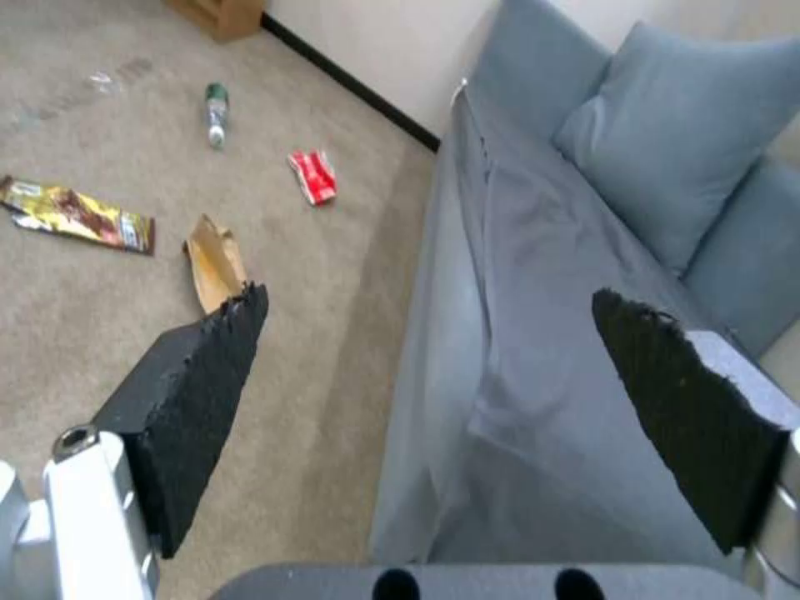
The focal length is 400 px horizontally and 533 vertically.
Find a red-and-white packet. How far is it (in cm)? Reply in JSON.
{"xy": [312, 167], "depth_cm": 105.8}
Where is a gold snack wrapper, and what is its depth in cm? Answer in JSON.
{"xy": [54, 209], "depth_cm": 59.6}
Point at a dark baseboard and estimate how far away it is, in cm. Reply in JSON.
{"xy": [376, 101], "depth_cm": 172.1}
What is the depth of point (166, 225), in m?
0.712
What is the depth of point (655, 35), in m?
1.229
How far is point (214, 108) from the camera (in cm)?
95.7
